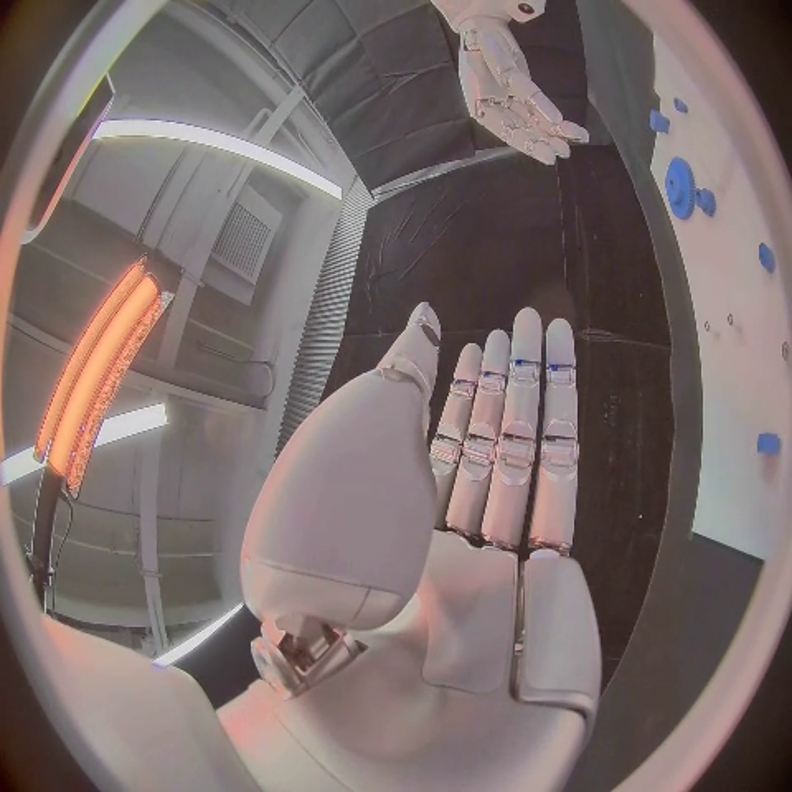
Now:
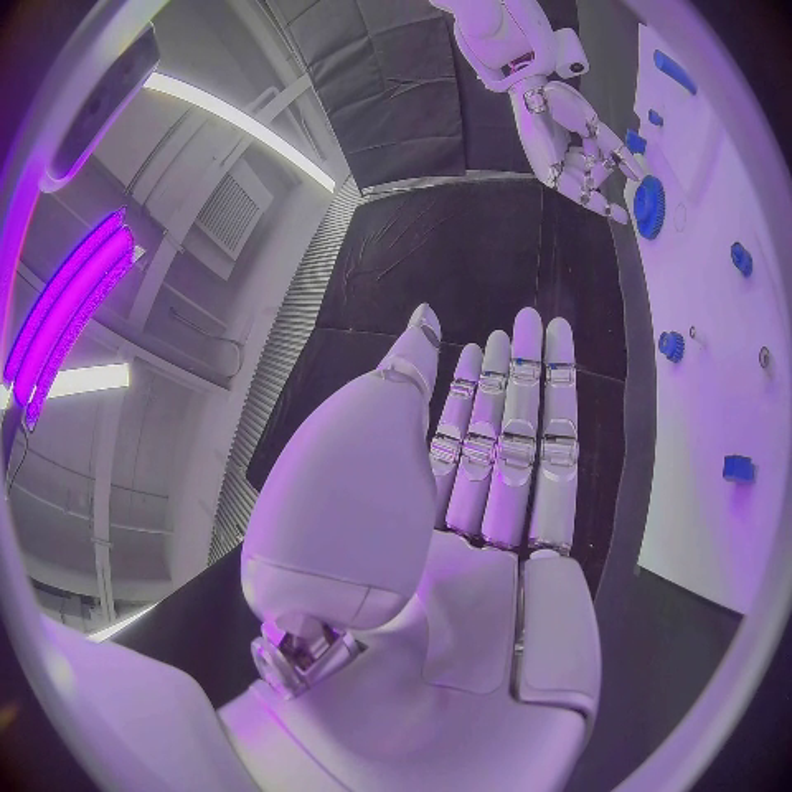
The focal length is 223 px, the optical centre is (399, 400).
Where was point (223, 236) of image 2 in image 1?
[240, 263]
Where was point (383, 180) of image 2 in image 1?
[392, 177]
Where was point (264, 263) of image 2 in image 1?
[284, 281]
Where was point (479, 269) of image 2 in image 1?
[504, 252]
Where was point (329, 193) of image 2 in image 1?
[337, 201]
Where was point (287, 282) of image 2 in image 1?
[310, 296]
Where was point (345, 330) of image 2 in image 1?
[376, 334]
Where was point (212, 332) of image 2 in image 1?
[241, 357]
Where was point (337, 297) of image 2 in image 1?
[362, 303]
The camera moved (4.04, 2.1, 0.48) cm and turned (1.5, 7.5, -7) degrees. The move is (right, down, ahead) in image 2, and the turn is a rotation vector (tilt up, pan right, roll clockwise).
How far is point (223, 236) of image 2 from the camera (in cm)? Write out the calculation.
In image 1: (240, 263)
Lens distortion: too large to triangulate
Estimated depth ~ 135.5 cm
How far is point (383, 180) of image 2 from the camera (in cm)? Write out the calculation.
In image 1: (392, 177)
Lens distortion: small
Without the rotation = (392, 177) rotated by (-1.5, -7.5, 7) degrees = (390, 186)
Disparity in x = 390 - 383 = 7 px, too small to triangulate
Estimated depth ~ 115.2 cm
